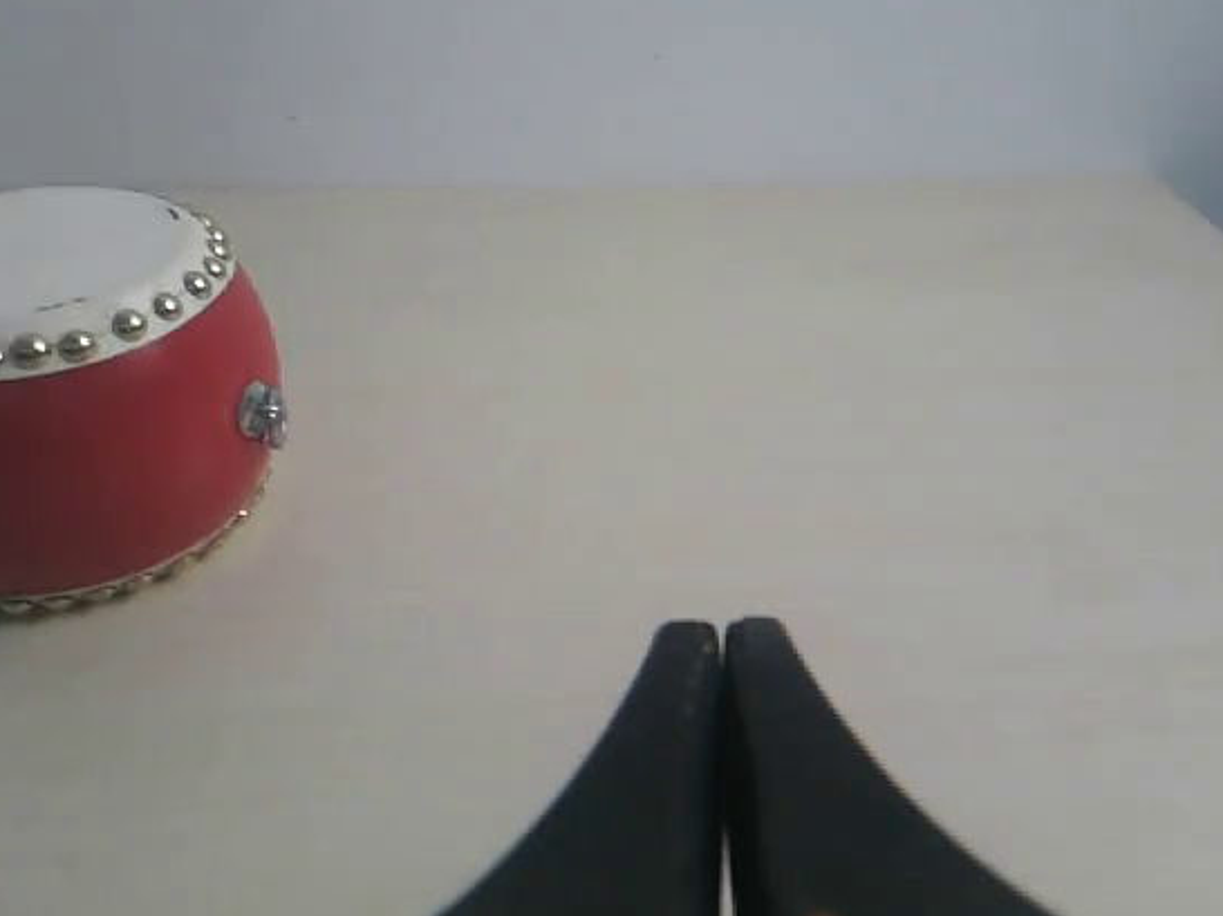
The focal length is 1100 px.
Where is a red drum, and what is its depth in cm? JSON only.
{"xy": [115, 406], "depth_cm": 32.5}
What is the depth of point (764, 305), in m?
0.56
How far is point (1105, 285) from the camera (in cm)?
58.7
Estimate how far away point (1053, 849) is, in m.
0.31
